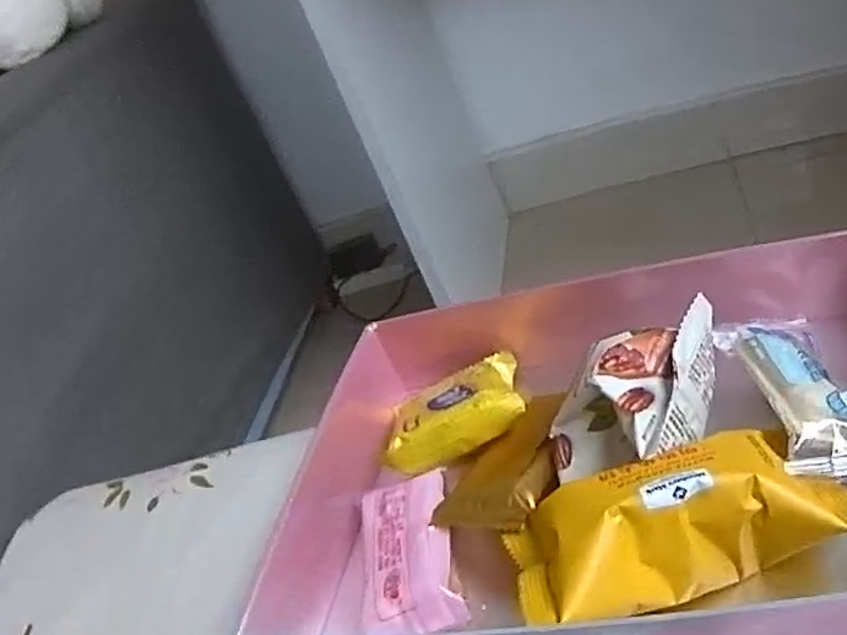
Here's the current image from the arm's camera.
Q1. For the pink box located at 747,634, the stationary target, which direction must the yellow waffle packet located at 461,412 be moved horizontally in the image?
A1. right

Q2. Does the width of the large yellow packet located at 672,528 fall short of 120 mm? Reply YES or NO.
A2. YES

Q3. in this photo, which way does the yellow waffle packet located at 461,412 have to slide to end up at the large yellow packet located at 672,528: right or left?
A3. right

